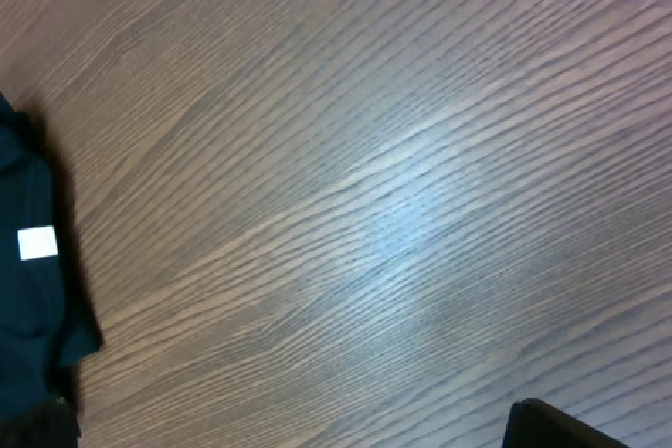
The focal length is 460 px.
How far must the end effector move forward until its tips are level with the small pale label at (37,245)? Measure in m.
0.318 m from the fingertips.

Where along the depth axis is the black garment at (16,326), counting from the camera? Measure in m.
0.426 m.

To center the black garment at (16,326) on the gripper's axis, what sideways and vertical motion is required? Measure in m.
To line the gripper up with the black garment at (16,326) in its own frame, it should move 0.258 m to the left and 0.168 m down.

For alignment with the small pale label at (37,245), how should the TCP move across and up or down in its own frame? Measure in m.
It's 0.238 m to the left and 0.100 m down in the gripper's frame.

